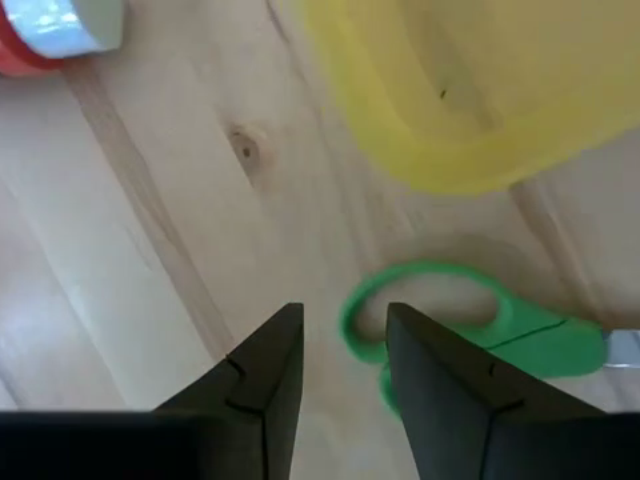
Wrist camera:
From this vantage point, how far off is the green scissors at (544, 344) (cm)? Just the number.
13.2
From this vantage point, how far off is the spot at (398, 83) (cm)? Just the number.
13.2
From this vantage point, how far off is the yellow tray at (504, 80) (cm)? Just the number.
12.7
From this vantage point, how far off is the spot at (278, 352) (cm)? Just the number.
7.6
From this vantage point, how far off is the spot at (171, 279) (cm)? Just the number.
15.6
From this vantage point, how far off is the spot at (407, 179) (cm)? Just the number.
13.6
